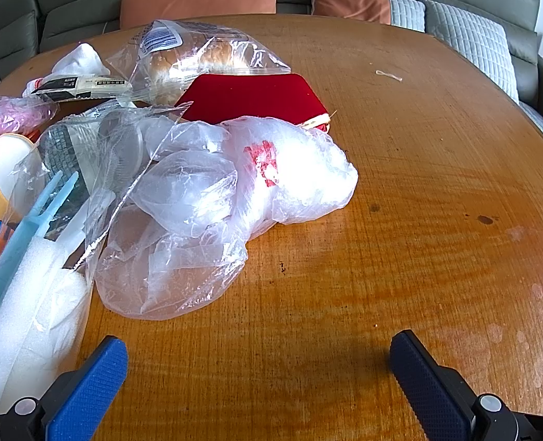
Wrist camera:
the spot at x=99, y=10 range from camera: 0.907 m
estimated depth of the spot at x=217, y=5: 0.840 m
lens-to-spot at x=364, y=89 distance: 0.241 m
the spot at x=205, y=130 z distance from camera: 0.110 m
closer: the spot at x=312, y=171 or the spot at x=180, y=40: the spot at x=312, y=171
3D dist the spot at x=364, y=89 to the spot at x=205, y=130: 0.182 m
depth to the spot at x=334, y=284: 0.121 m
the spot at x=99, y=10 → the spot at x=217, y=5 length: 0.516 m
